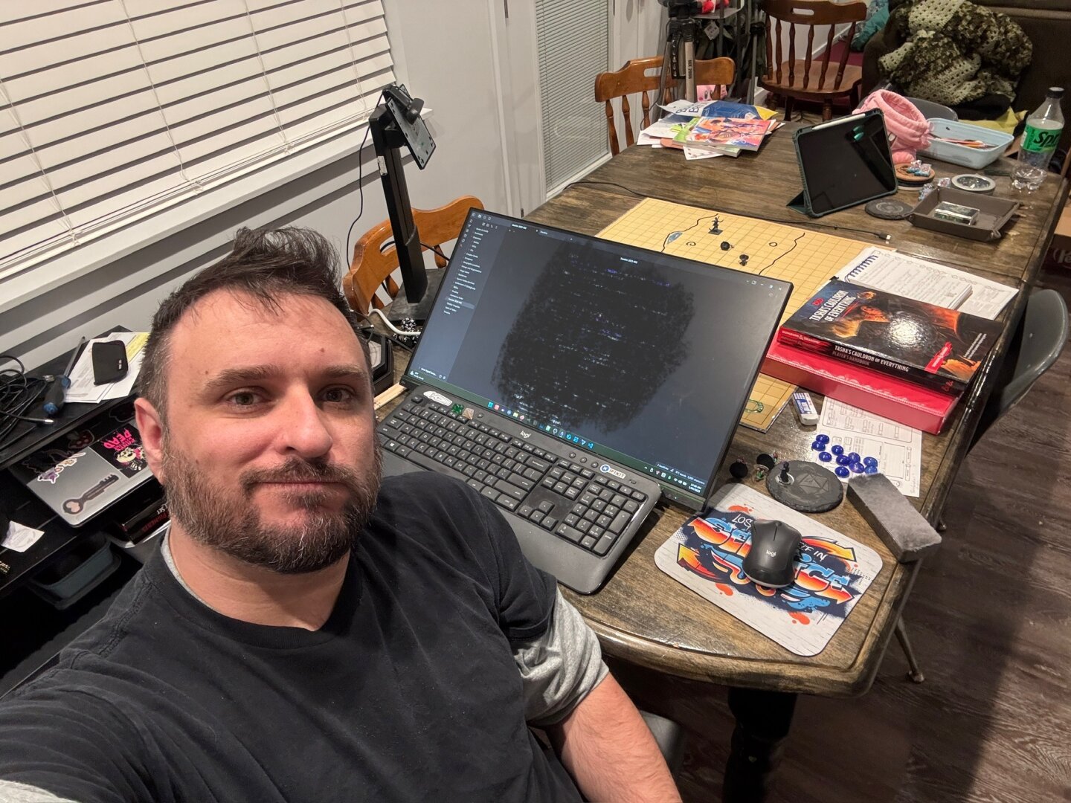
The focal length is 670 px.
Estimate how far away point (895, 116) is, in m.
1.871
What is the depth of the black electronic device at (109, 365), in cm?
152.2
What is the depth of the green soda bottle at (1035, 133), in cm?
176.3
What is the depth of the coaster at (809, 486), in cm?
99.0
